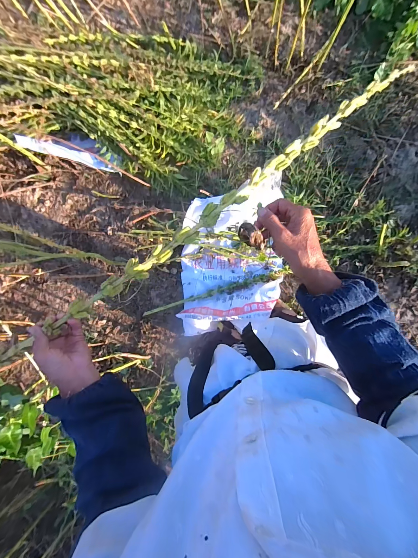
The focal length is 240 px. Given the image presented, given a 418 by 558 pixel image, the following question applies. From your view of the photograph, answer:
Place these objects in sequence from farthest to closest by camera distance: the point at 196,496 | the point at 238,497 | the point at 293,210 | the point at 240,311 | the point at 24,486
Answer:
the point at 24,486
the point at 240,311
the point at 293,210
the point at 196,496
the point at 238,497

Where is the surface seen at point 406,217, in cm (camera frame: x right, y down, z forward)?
(92.8, -28.6, 113.4)

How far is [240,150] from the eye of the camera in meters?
1.24

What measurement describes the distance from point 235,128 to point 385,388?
128.8 centimetres

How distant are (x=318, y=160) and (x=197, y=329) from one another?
98.8 centimetres

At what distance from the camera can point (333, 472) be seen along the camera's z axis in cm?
18.7

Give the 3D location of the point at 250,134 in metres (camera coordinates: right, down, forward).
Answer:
(0.209, -0.729, 1.221)

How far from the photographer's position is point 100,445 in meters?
0.34

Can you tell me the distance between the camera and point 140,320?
49.52 inches

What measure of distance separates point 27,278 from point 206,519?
4.959ft

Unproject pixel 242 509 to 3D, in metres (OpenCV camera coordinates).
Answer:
(0.023, 0.159, 0.167)

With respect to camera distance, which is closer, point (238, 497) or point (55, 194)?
point (238, 497)

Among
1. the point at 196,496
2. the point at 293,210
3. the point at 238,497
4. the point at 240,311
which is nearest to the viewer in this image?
the point at 238,497

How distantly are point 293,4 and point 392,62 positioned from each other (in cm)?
55.4

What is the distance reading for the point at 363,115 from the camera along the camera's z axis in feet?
3.84

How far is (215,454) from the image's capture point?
244mm

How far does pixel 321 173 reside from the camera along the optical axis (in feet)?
3.76

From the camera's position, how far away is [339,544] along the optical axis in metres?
0.15

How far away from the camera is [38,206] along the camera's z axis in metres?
1.34

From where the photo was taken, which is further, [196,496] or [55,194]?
[55,194]

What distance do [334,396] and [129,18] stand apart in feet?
6.29

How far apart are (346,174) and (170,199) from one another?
87.0cm

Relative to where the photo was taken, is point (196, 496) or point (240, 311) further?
point (240, 311)
